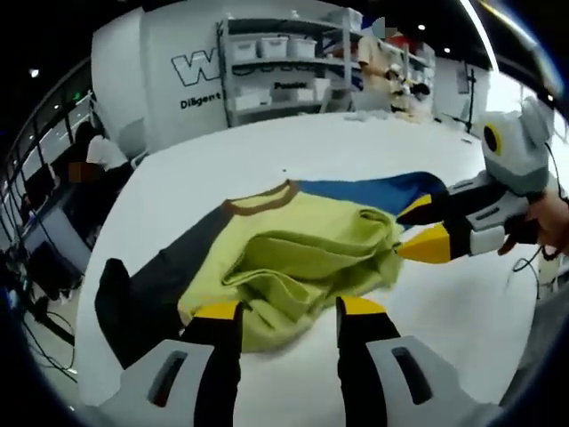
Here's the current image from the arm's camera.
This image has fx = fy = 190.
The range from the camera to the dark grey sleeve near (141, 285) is 7.3 in.
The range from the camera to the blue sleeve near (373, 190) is 12.8 in.
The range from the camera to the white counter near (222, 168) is 17.6 in.
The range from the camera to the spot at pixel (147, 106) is 55.7 in.
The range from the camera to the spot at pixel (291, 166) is 16.6 in.
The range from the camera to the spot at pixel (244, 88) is 70.1 in.
